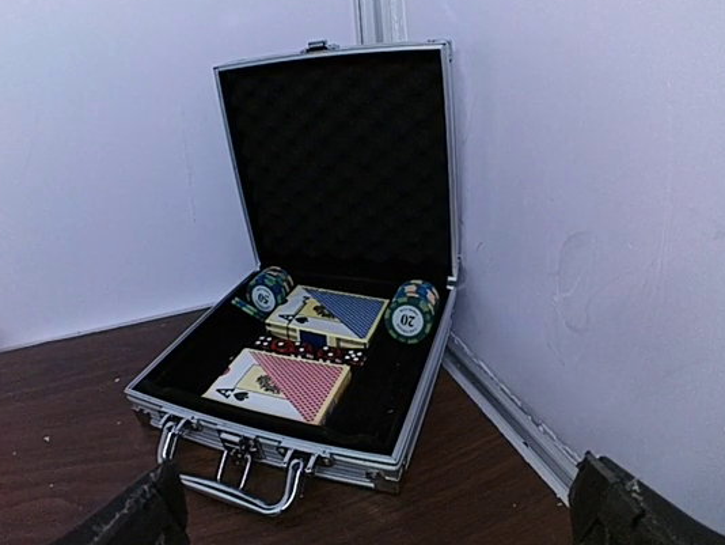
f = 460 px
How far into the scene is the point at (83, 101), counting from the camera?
14.5 in.
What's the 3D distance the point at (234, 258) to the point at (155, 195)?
4.3 in.
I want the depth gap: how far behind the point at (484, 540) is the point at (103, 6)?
4.8 in.
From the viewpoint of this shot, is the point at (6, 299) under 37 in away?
Yes.
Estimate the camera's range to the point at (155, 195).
17.0 in.
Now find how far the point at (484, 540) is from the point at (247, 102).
14.7 in.
